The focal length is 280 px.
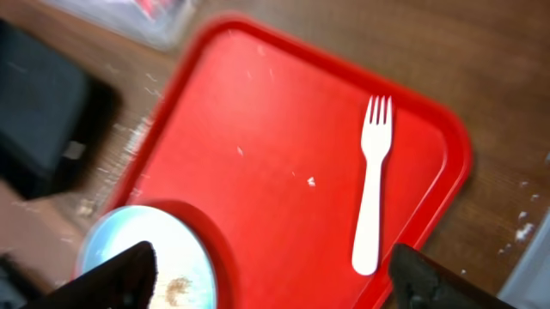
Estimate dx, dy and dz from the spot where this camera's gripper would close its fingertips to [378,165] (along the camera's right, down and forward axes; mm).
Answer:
(95, -25, 155)

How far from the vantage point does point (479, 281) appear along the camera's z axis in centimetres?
22.9

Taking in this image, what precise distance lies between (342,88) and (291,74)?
5.4 cm

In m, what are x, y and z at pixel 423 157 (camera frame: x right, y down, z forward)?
(0.133, 0.003, 0.245)

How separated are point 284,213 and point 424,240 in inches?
4.98

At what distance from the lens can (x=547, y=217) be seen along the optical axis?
0.714ft

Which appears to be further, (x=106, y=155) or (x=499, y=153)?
(x=106, y=155)

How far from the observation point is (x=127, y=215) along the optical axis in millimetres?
326

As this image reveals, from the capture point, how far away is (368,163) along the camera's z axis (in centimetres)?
25.4

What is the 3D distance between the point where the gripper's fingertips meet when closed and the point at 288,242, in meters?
0.191

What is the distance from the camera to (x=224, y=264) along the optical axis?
29.7 centimetres

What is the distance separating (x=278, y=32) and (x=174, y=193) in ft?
0.695

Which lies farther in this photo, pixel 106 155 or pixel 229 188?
pixel 106 155

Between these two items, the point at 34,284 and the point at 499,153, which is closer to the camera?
the point at 499,153

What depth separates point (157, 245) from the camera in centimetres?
31.6

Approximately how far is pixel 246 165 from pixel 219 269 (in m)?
0.116

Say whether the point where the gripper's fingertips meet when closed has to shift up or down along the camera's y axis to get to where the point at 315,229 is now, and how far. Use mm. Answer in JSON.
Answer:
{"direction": "down", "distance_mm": 39}

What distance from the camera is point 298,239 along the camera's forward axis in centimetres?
27.4

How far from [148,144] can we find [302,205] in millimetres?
196

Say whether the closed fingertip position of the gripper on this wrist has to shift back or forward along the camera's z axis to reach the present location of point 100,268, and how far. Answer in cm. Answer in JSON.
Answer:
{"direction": "back", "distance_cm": 2.4}

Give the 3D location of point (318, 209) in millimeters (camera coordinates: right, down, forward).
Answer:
(45, 54, 270)

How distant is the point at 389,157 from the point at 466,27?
132mm

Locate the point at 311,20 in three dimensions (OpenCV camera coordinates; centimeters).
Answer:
(4.0, -13.8, 28.6)

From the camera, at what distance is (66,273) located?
0.370 meters

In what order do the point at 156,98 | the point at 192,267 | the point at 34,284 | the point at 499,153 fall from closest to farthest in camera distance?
the point at 499,153 < the point at 192,267 < the point at 156,98 < the point at 34,284

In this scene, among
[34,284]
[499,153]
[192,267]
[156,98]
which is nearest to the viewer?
[499,153]

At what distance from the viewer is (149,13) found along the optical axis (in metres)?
0.338
